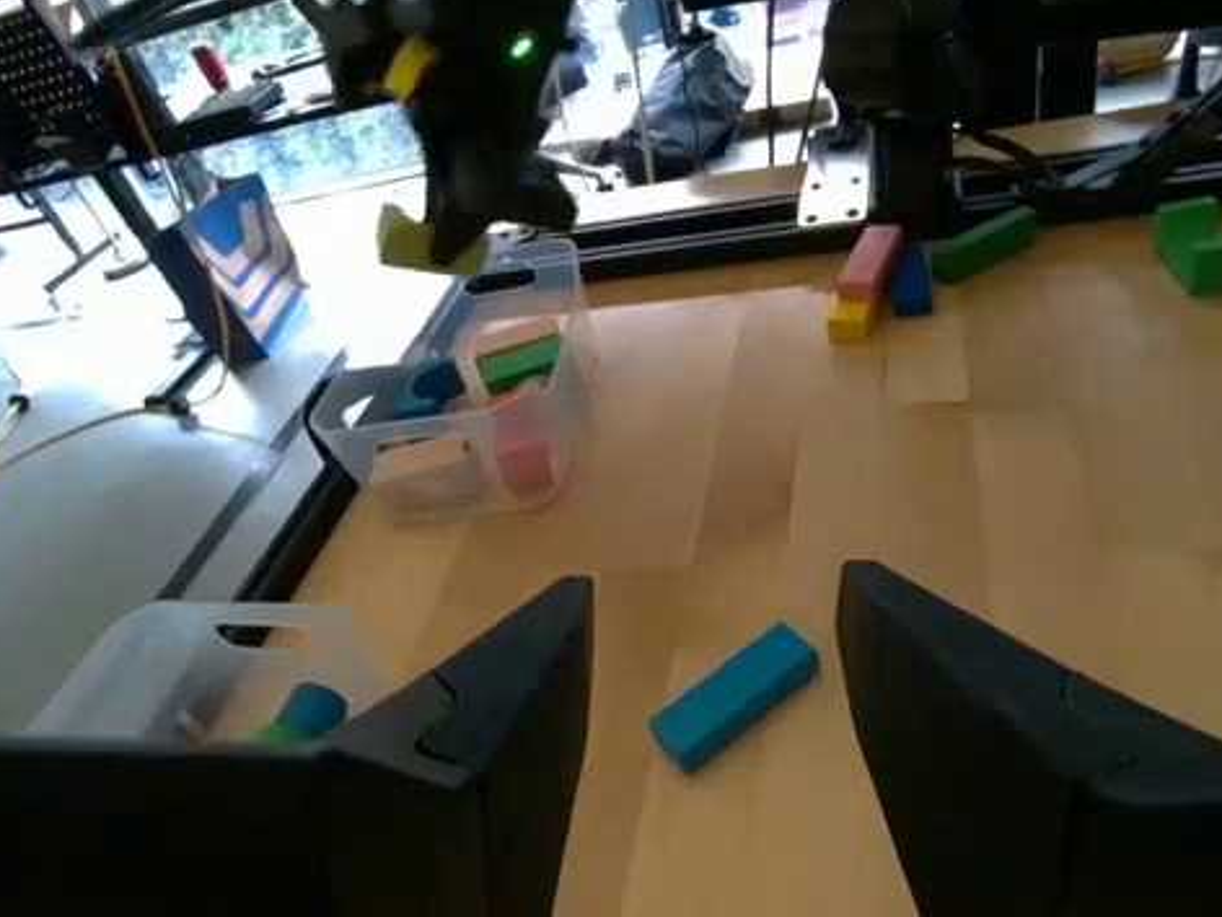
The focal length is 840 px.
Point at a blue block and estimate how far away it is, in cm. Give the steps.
Position in the image: (731, 698)
Endpoints: (663, 753), (805, 640)
Span in pixels = √((805 − 663)² + (753 − 640)²) = 181 px
Physical span ≈ 7.8 cm
Depth = focal length × physical span ÷ span in pixels = 840 × 7.8 ÷ 181 = 36.2 cm
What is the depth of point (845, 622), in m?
0.103
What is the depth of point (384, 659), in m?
0.441
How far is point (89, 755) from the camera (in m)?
0.035
